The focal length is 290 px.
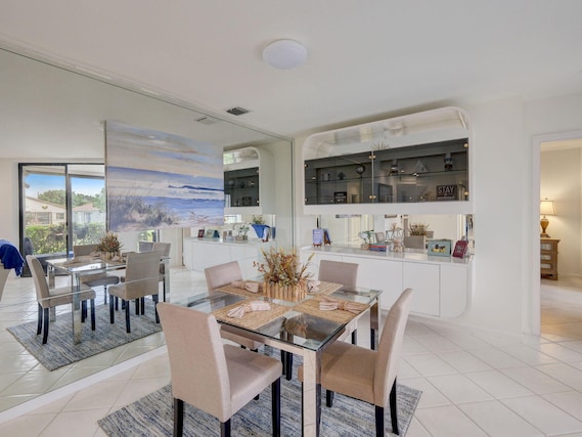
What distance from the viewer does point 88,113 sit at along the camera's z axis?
98.5 inches

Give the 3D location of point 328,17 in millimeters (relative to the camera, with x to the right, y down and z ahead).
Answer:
(224, -1207, 1758)

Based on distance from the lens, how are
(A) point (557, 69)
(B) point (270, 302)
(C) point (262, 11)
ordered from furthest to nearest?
(A) point (557, 69), (B) point (270, 302), (C) point (262, 11)

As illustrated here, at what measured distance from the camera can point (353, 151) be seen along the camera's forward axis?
390 centimetres

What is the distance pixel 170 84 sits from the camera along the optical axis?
2598 mm

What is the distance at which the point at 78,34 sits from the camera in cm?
182

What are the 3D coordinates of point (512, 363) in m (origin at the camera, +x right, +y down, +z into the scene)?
(1.97, 1.29, 2.67)

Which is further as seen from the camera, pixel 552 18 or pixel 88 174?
pixel 88 174

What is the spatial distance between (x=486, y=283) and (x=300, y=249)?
2329mm

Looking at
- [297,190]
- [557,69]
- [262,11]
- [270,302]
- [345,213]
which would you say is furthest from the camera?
[297,190]

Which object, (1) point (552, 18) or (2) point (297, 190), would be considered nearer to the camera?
(1) point (552, 18)

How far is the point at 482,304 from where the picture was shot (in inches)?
131

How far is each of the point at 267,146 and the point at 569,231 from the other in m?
5.72

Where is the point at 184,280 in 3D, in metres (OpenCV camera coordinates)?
(-1.24, 0.72, 3.31)

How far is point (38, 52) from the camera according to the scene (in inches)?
77.6

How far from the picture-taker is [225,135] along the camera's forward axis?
3.65m

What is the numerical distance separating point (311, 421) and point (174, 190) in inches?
97.5

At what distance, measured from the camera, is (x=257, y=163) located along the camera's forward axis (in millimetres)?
4263

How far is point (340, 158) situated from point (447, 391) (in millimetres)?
2818

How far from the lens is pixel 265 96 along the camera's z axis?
115 inches

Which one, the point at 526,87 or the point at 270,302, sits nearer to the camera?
the point at 270,302

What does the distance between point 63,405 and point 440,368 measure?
3.02 m

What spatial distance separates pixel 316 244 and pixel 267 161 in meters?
1.48
